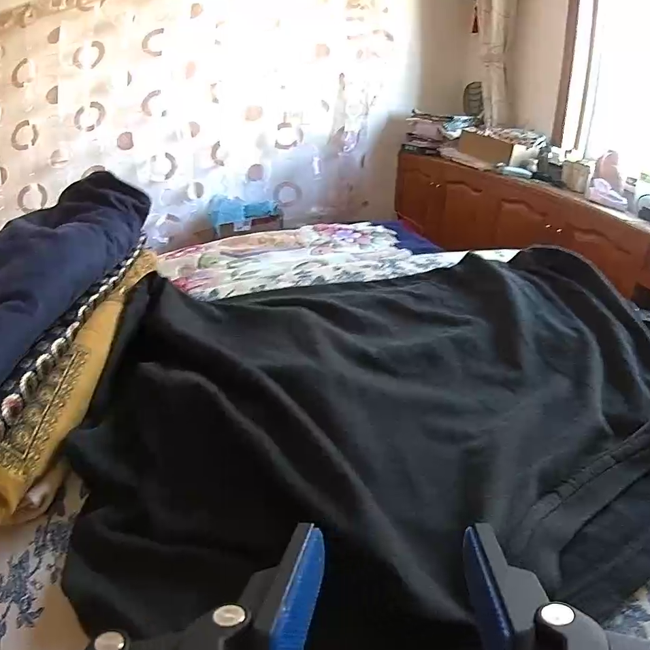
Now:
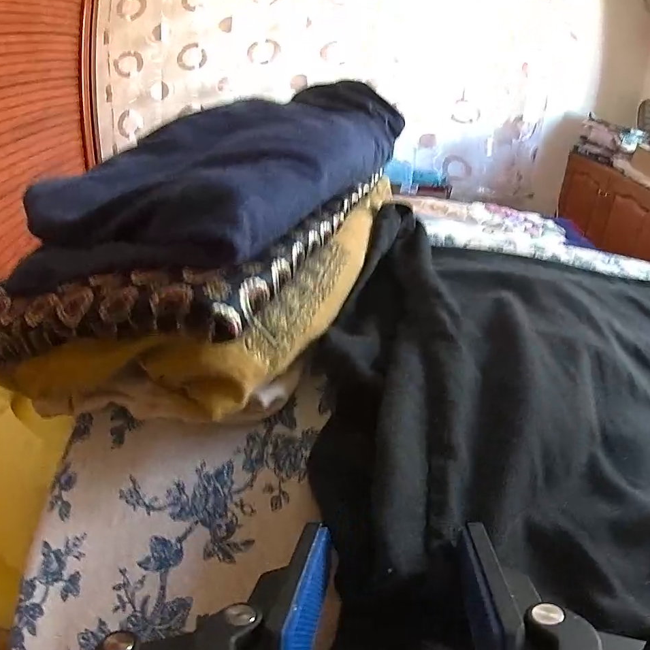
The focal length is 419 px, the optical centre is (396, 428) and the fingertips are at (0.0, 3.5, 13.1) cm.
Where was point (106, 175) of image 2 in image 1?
out of view
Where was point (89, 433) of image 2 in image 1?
out of view
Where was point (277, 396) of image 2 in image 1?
[43, 494]
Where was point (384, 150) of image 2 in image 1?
[120, 240]
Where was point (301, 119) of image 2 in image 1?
[34, 244]
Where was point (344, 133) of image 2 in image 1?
[67, 247]
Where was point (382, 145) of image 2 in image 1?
[118, 236]
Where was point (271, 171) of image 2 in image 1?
out of view
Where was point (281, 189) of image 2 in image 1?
out of view
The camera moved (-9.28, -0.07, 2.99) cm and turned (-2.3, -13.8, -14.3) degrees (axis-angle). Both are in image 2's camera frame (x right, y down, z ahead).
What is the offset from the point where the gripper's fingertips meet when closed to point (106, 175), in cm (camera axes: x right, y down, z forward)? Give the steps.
In image 1: out of view, so can't triangulate
Estimated depth ≈ 14.1 cm
Right of the camera ≈ -14.3 cm
Down from the camera ≈ -12.5 cm
Offset = (right, down, depth) − fingertips = (-14.3, -12.5, 14.1) − (0.0, 3.5, 13.1) = (-14.3, -16.0, 1.0) cm
If I closed now, would that point be between the fingertips? no
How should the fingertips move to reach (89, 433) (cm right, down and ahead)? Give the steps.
In image 1: out of view, so can't triangulate
Estimated depth ≈ 15.8 cm
Right of the camera ≈ -14.4 cm
Down from the camera ≈ 0.3 cm
Offset = (right, down, depth) − fingertips = (-14.4, 0.3, 15.8) − (0.0, 3.5, 13.1) = (-14.4, -3.2, 2.7) cm
If I closed now, would that point be between the fingertips? no
